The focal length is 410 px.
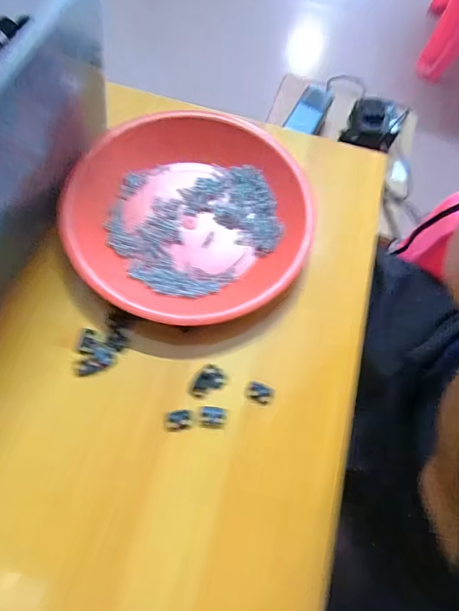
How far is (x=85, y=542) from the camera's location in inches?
10.05

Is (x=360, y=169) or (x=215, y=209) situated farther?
(x=360, y=169)

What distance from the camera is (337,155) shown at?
15.57 inches

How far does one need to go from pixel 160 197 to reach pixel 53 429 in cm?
19.9

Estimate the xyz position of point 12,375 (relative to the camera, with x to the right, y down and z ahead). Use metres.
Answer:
(-0.155, 0.050, 0.291)

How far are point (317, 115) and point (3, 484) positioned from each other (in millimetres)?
681

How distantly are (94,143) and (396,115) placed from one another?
0.600 metres

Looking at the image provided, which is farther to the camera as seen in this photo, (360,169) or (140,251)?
(360,169)

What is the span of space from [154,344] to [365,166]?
10.53 inches

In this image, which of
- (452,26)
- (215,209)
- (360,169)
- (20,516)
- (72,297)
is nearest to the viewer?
(20,516)

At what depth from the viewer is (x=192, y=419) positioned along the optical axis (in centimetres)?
28.5

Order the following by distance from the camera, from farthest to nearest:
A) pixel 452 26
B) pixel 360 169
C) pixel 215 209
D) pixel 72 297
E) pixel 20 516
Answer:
pixel 452 26 > pixel 360 169 > pixel 215 209 > pixel 72 297 > pixel 20 516

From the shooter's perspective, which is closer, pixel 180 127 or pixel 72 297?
pixel 72 297

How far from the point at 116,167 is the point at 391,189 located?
53.2 cm

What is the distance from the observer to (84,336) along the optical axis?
0.989ft

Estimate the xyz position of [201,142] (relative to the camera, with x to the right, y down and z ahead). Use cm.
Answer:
(-2.5, -14.5, 36.0)

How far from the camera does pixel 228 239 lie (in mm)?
340

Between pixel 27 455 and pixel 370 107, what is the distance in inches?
29.16

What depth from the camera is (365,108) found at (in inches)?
28.11

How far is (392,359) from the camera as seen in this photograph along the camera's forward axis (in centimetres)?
36.5

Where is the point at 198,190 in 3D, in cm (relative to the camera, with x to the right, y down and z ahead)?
(-2.7, -10.0, 35.3)

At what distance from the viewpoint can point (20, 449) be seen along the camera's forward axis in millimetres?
271

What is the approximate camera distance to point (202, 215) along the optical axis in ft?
1.130
